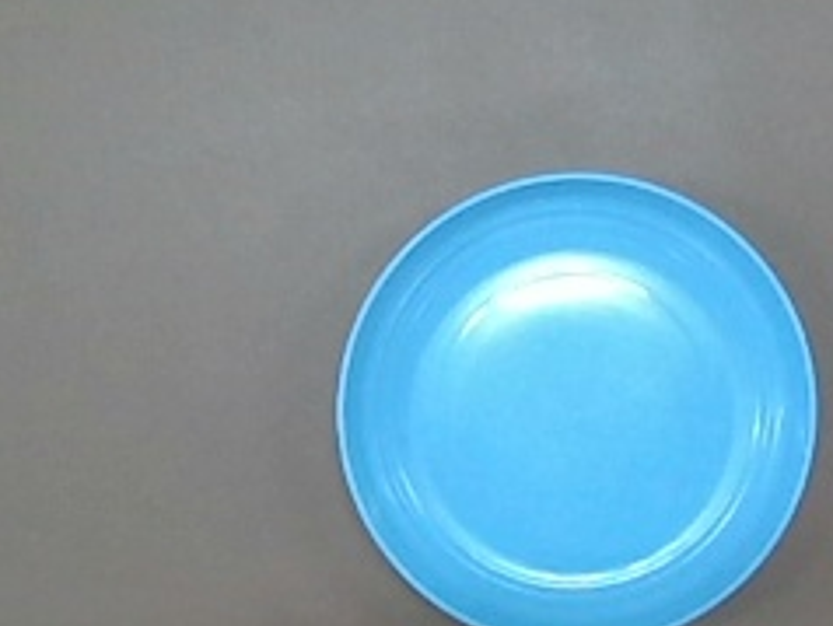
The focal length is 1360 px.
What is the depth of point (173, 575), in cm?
59.0
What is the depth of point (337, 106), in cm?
56.7
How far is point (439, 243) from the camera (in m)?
0.558
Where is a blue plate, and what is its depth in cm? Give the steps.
Pixel: (579, 379)
Endpoints: (337, 412), (813, 412)
Size in pixels = 813 − 337 = 476 px
True size ≈ 19.7 cm
Distance from the camera = focal length × true size ÷ size in pixels = 1360 × 19.7 ÷ 476 = 56.3 cm
